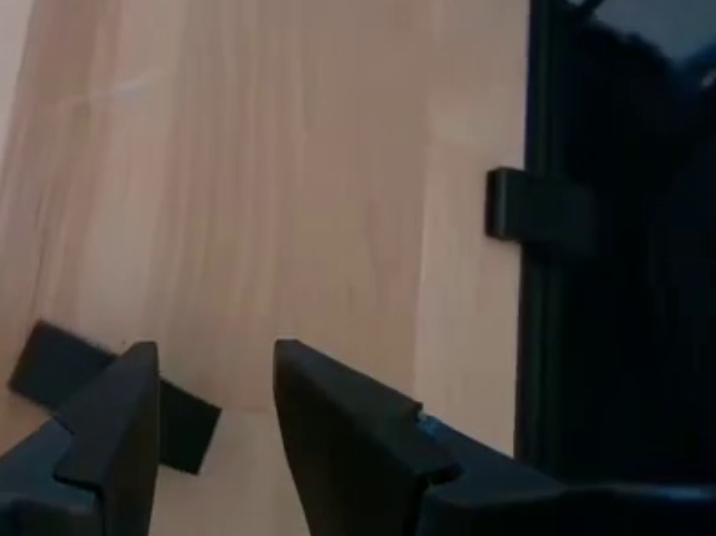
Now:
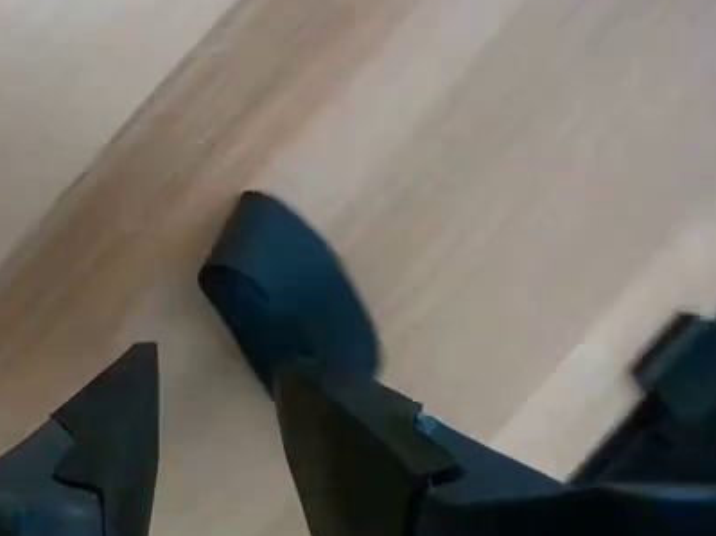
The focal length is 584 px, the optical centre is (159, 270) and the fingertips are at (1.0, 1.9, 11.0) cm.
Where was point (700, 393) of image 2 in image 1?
[562, 226]
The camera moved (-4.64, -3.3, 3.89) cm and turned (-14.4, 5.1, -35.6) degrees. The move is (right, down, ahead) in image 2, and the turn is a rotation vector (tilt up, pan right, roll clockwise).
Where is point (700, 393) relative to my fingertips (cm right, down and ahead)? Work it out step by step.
Same point in image 1: (562, 226)
Lens distortion: small
Without the rotation = (562, 226) rotated by (14.4, -5.1, 35.6) degrees = (488, 309)
Disparity in x = 488 - 700 = -212 px
Pixels from centre = 488 - 159 = 329 px
Depth = (focal length × move right - pixels from centre × move ahead) / disparity = (584 × (-4.64) - 329 × 3.89) / (-212) = (-2709.76 - 1279.81) / (-212) = -3989.57 / (-212) = 18.8 cm
Right of the camera ≈ 17.7 cm
Down from the camera ≈ 4.0 cm
From the fingertips = (right, down, depth) - fingertips = (17.7, 4.0, 18.8) - (1.0, 1.9, 11.0) = (16.7, 2.1, 7.8) cm
Would the fingertips close on that exact spot? no
